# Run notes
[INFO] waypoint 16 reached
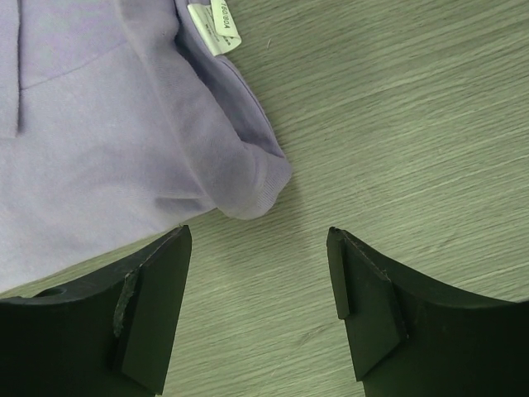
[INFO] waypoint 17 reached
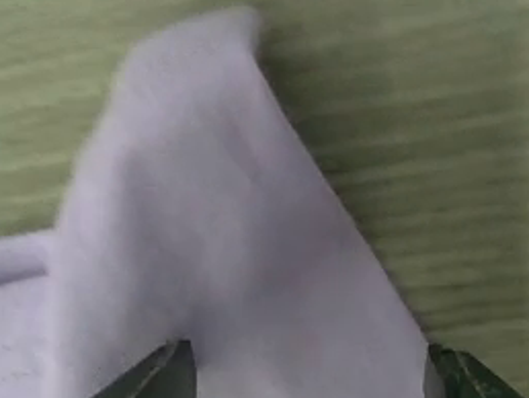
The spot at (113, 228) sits 147 millimetres from the camera.
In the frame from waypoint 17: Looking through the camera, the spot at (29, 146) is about 170 millimetres away.
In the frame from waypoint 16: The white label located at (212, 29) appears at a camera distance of 157 millimetres.
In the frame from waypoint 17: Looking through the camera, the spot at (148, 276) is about 148 millimetres away.
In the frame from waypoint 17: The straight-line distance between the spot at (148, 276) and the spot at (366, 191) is 43 millimetres.
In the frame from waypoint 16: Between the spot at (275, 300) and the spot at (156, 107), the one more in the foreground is the spot at (156, 107).
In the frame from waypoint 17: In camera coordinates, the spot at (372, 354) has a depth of 151 millimetres.
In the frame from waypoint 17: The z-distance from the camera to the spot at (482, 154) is 145 millimetres.
